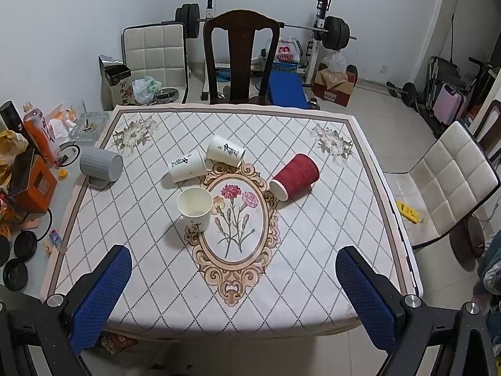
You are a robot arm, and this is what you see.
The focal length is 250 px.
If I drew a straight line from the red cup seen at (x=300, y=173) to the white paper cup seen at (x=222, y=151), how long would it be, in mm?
204 millimetres
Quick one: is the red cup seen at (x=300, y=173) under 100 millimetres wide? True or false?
true
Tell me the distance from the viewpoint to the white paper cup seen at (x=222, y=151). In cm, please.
63.3 centimetres
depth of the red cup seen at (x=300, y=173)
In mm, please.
577 millimetres
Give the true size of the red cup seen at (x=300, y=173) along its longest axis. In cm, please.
12.6 centimetres
